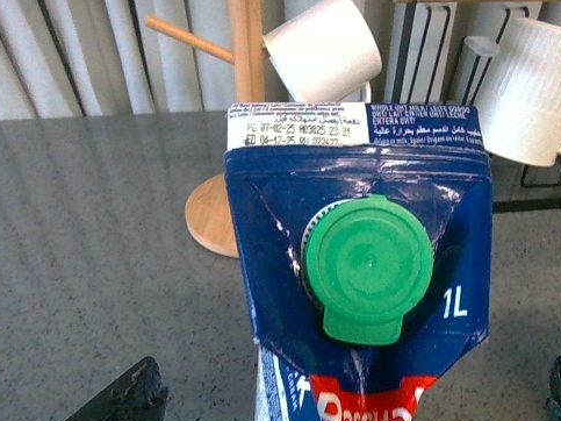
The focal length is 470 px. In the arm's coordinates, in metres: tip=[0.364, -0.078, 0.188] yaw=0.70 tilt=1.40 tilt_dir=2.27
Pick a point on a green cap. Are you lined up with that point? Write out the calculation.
Green cap: pixel (368, 254)
Going straight down, the gripper lands at: (345, 367)
Offset right in the picture ≈ 0.004 m
Offset up in the picture ≈ 0.016 m
Picture right, in the arm's axes = (cos(yaw), sin(yaw)) = (cos(0.70), sin(0.70)) = (0.765, 0.644)
Picture up, in the arm's axes = (-sin(yaw), cos(yaw)) = (-0.644, 0.765)
Move = offset right × picture right + offset up × picture up = 0.004 × (0.765, 0.644) + 0.016 × (-0.644, 0.765) = (-0.007, 0.015) m
New position = tip + move = (0.364, -0.078) + (-0.007, 0.015) = (0.357, -0.063) m
Length of the move = √((-0.007)² + 0.015²) = 0.017 m
Lined up (within 0.02 m)? 0.017 < 0.02, so yes
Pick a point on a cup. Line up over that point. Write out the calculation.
Cup: pixel (541, 76)
Going straight down, the gripper lands at: (345, 367)
Offset right in the picture ≈ 0.166 m
Offset up in the picture ≈ 0.286 m
Picture right, in the arm's axes = (cos(yaw), sin(yaw)) = (cos(0.70), sin(0.70)) = (0.765, 0.644)
Picture up, in the arm's axes = (-sin(yaw), cos(yaw)) = (-0.644, 0.765)
Move = offset right × picture right + offset up × picture up = 0.166 × (0.765, 0.644) + 0.286 × (-0.644, 0.765) = (-0.057, 0.326) m
New position = tip + move = (0.364, -0.078) + (-0.057, 0.326) = (0.307, 0.248) m
Length of the move = √((-0.057)² + 0.326²) = 0.331 m
Lined up to begin with (within 0.02 m)? 0.331 ≥ 0.02, so no
